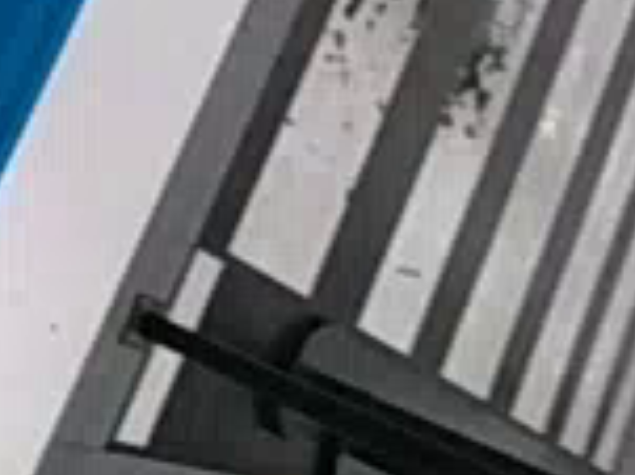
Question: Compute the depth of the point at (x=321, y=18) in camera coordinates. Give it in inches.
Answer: It's roughly 77.9 inches from the lens.

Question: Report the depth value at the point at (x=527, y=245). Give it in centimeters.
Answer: Its depth is about 359.5 centimeters.

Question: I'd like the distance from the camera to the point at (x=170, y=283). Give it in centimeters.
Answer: Maybe 179.2 centimeters.

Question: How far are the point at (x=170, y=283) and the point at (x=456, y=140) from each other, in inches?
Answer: roughly 49.3 inches

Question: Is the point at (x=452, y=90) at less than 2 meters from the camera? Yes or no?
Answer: No.

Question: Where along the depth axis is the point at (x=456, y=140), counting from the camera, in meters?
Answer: The camera is 2.774 meters from the point at (x=456, y=140).

